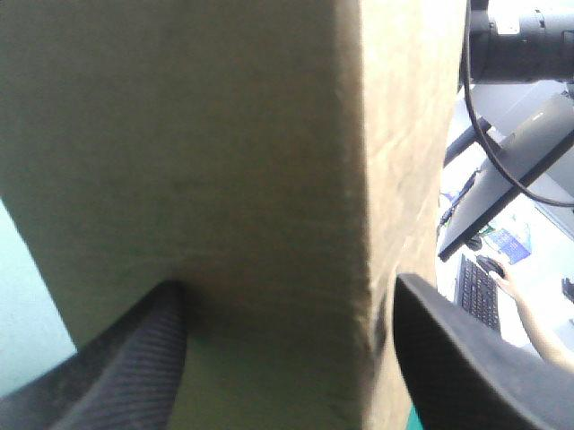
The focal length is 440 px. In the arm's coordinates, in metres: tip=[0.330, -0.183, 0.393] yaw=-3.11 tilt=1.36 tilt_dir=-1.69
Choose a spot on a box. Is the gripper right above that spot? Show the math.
Box: at (225, 134)
Spot straight below the gripper: (289, 309)
Gap right in the image ≈ -0.040 m
Gap up in the image ≈ 0.005 m
Image right, in the arm's axes = (cos(yaw), sin(yaw)) = (cos(-3.11), sin(-3.11)) = (-1.000, -0.032)
Image up, in the arm's axes = (-sin(yaw), cos(yaw)) = (0.032, -1.000)
Move = gap right × image right + gap up × image up = -0.040 × (-1.000, -0.032) + 0.005 × (0.032, -1.000) = (0.040, -0.004) m
Target = tip + move = (0.330, -0.183) + (0.040, -0.004) = (0.370, -0.187) m
Length of the move = √(0.040² + (-0.004)²) = 0.040 m
Lined up (within 0.02 m)? 0.040 ≥ 0.02, so no
